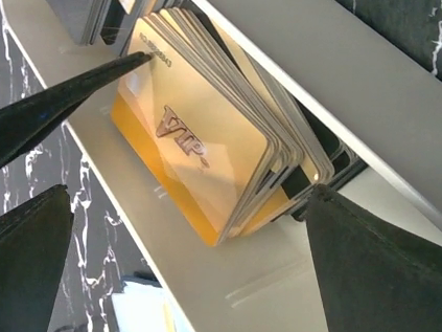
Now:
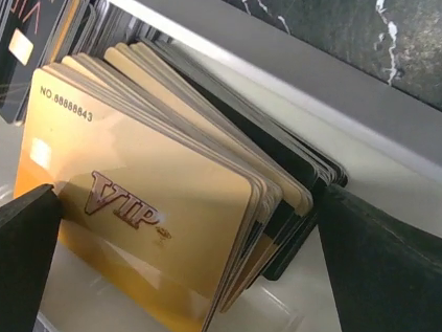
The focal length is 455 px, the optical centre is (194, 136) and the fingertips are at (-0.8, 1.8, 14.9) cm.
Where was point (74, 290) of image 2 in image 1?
[144, 190]
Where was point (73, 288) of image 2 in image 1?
[143, 188]
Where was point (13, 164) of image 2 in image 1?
[113, 90]
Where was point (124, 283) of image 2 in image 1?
[174, 193]
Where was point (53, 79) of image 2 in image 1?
[149, 27]
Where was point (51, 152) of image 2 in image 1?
[140, 85]
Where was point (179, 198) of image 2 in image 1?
[218, 139]
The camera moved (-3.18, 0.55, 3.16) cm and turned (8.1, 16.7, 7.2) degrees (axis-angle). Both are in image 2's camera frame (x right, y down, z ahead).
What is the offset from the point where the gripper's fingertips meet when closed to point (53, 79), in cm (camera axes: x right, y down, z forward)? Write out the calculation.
Match in image 1: (149, 27)
Lens distortion: small
With the camera's turn undone = (149, 27) rotated by (-8.1, -16.7, -7.2) degrees = (-1, 103)
Shift in x = -1 - 53 = -54 px
Pixels from centre = -1 - 194 = -195 px
Depth = (focal length · move right - pixels from centre · move ahead) / shift = (455 · (-3.18) - (-195) · 3.16) / (-54) = (-1446.9 - (-616.2)) / (-54) = -830.7 / (-54) = 15.4 cm
Right of the camera = (x - centre x) · depth / focal length = (53 - 194) · 15.4 / 455 = -4.8 cm
Down from the camera = (y - centre y) · depth / focal length = (79 - 136) · 15.4 / 455 = -1.9 cm
Offset = (right, down, depth) - fingertips = (-4.8, -1.9, 15.4) - (-0.8, 1.8, 14.9) = (-4.0, -3.7, 0.5) cm
Between the fingers? no
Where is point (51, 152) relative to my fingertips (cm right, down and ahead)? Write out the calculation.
Match in image 1: (140, 85)
Lens distortion: small
With the camera's turn undone = (140, 85) rotated by (-8.1, -16.7, -7.2) degrees = (-5, 165)
Shift in x = -5 - 51 = -56 px
Pixels from centre = -5 - 194 = -199 px
Depth = (focal length · move right - pixels from centre · move ahead) / shift = (455 · (-3.18) - (-199) · 3.16) / (-56) = (-1446.9 - (-628.84)) / (-56) = -818.06 / (-56) = 14.6 cm
Right of the camera = (x - centre x) · depth / focal length = (51 - 194) · 14.6 / 455 = -4.6 cm
Down from the camera = (y - centre y) · depth / focal length = (152 - 136) · 14.6 / 455 = 0.5 cm
Offset = (right, down, depth) - fingertips = (-4.6, 0.5, 14.6) - (-0.8, 1.8, 14.9) = (-3.8, -1.3, -0.3) cm
Between the fingers? maybe
